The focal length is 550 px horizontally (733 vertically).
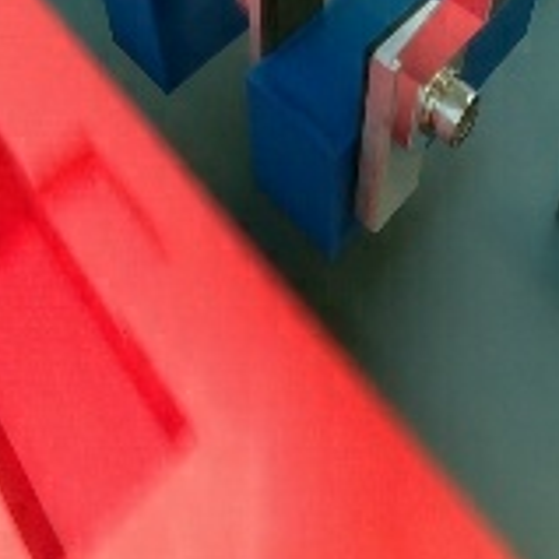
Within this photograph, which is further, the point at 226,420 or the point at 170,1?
the point at 170,1

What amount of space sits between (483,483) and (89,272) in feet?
0.39

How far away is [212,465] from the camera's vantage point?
11.0cm

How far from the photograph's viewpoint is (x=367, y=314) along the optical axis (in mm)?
187

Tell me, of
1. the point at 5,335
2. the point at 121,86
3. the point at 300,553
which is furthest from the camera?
the point at 121,86

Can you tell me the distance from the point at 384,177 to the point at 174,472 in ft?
0.23

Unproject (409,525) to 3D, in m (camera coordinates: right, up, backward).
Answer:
(0.024, -0.035, -0.104)

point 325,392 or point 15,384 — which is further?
point 15,384

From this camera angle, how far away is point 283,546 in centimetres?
10.3

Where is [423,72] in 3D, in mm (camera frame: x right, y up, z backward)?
(30, 32, -112)

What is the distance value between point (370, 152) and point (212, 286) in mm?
44

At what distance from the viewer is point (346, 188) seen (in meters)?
0.14

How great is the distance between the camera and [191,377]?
0.12 meters

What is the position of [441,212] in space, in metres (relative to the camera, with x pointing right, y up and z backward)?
(0.061, 0.019, -0.205)

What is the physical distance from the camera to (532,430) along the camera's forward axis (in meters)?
0.17

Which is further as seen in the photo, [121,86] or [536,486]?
[121,86]

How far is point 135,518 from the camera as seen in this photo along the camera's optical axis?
10.6 centimetres

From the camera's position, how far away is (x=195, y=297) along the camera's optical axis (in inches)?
5.01

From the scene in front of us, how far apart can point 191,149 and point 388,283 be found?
0.293ft

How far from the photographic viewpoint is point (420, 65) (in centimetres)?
11.2

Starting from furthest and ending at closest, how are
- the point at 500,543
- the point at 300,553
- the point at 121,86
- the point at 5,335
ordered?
the point at 121,86 → the point at 5,335 → the point at 500,543 → the point at 300,553

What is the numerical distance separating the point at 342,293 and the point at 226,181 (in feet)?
0.19

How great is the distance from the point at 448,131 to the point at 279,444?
6.0 cm
